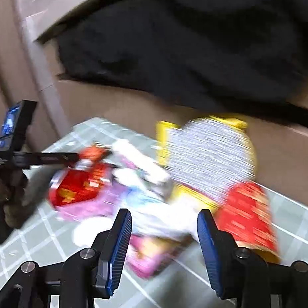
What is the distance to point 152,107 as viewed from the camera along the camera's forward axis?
341mm

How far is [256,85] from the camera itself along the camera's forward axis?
0.574 ft

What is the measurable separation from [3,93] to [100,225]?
0.721 meters

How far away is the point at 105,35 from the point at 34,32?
47.6cm

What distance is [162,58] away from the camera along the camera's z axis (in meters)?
0.216

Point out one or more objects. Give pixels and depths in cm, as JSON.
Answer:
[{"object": "yellow packet", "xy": [208, 156], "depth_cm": 23.3}, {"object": "red bag", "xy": [247, 219], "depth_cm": 15.0}, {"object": "pink wrapper", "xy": [152, 255], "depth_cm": 16.7}, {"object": "black garment", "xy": [198, 37], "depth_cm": 19.7}]

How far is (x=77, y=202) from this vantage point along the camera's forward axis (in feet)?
0.764

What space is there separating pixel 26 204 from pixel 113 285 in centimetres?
32.0

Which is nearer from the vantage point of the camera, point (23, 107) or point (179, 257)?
point (179, 257)

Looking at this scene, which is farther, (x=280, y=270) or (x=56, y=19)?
(x=56, y=19)

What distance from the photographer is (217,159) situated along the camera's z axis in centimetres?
22.8

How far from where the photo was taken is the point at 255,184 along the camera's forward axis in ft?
0.629

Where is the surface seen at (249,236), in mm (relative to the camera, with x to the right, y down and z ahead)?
(73, 62, 135)

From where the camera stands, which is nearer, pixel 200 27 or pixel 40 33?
pixel 200 27

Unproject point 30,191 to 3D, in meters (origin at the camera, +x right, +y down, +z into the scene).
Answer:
(-0.234, 0.067, 0.330)

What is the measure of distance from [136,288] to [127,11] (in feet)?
1.121

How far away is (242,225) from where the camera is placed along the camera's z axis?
0.480 feet

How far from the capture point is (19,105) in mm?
250
